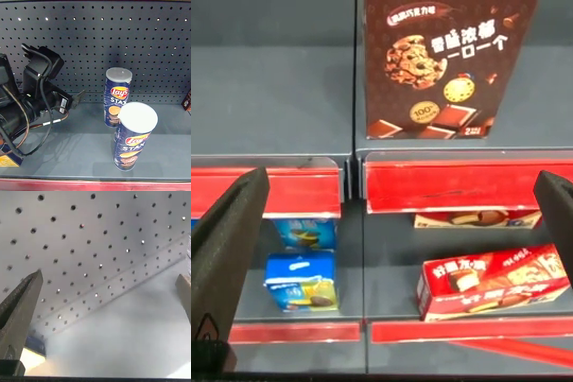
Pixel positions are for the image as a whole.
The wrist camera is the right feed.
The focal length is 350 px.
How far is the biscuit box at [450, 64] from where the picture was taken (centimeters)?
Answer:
The depth is 20.6cm.
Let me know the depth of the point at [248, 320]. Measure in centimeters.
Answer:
That's 55.0cm.
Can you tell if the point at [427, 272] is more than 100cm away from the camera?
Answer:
nope
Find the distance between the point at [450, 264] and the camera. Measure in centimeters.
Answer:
50.8cm from the camera.
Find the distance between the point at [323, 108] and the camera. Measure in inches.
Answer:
11.0in or so.
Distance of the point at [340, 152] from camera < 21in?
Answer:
yep
